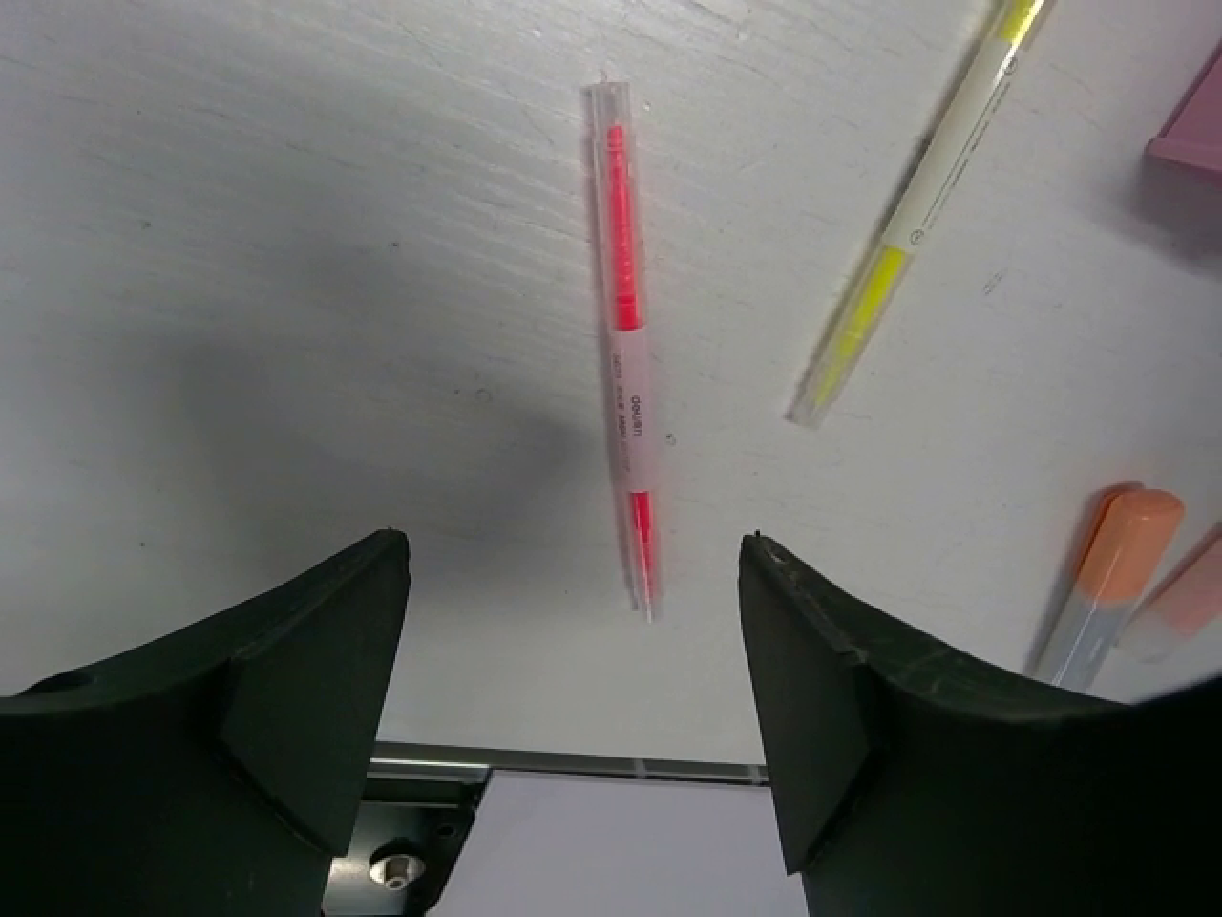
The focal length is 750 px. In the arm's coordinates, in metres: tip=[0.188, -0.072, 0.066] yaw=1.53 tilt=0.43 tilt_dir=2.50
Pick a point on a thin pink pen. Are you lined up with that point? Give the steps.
Thin pink pen: at (608, 96)
Where the gripper would land: (523, 420)
Gap right in the picture ≈ 0.021 m
Gap up in the picture ≈ 0.078 m
Picture right, in the arm's axes = (cos(yaw), sin(yaw)) = (cos(1.53), sin(1.53)) = (0.041, 0.999)
Picture up, in the arm's axes = (-sin(yaw), cos(yaw)) = (-0.999, 0.041)
Move = gap right · picture right + gap up · picture up = 0.021 · (0.041, 0.999) + 0.078 · (-0.999, 0.041) = (-0.077, 0.024) m
New position = tip + move = (0.188, -0.072) + (-0.077, 0.024) = (0.111, -0.048) m
Length of the move = √((-0.077)² + 0.024²) = 0.081 m
Lined up (within 0.02 m)? 0.081 ≥ 0.02, so no
